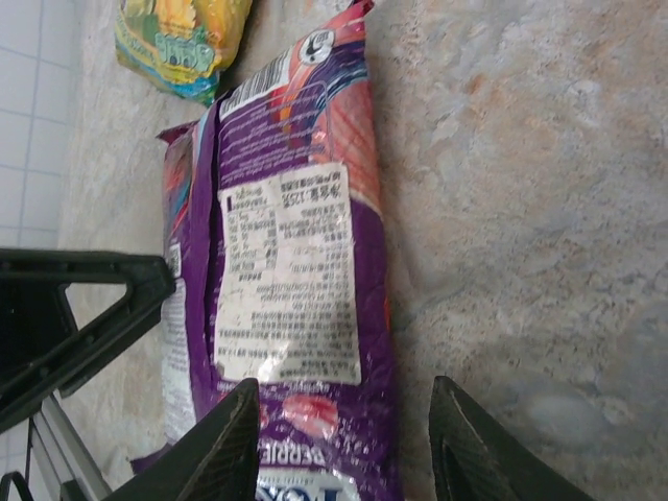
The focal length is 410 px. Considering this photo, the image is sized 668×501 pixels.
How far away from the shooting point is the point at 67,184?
0.439 meters

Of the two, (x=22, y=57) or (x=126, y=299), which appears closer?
(x=126, y=299)

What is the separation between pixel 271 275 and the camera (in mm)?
119

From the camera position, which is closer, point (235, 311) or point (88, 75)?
point (235, 311)

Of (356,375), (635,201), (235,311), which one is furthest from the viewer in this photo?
(235,311)

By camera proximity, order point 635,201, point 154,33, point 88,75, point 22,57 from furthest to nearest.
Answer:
point 22,57, point 88,75, point 154,33, point 635,201

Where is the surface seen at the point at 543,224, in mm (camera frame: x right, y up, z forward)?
(45, 6, 89)

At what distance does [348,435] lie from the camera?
105 millimetres

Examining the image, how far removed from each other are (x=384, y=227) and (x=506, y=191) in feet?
0.121

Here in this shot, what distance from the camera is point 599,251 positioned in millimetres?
81

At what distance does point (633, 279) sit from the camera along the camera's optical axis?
7.6 cm

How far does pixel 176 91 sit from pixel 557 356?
188 mm

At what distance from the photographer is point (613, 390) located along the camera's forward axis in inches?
3.06

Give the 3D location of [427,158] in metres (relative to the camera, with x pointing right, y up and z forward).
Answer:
(0.024, 0.025, 0.111)

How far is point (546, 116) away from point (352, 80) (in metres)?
0.048

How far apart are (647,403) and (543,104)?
6.3 centimetres

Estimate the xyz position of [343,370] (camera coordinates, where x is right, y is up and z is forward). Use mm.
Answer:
(2, -31, 105)

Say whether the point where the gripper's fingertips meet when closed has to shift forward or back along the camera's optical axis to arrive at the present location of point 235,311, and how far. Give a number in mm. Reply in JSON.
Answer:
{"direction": "forward", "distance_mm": 29}

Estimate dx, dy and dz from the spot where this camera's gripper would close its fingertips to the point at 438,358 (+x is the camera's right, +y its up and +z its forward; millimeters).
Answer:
(24, 7, 10)

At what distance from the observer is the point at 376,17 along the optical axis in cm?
12.7

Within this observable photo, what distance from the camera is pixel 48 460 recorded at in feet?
1.451

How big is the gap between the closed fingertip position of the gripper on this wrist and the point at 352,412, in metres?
0.012

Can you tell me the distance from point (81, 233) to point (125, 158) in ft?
0.419

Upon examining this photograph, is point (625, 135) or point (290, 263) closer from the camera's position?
point (625, 135)

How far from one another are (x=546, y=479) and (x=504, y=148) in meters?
0.069

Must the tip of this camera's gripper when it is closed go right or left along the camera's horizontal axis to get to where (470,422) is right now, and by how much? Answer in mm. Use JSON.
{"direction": "right", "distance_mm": 21}

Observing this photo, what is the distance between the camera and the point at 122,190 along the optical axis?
29.9cm
